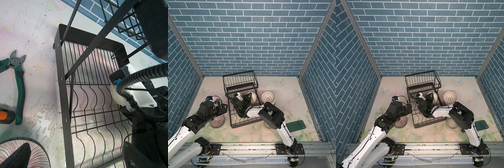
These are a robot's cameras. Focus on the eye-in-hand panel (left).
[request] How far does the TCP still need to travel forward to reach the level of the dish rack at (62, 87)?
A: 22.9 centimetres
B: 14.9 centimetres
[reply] B: 14.9 centimetres
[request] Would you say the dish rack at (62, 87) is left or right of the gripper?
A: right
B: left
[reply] B: left
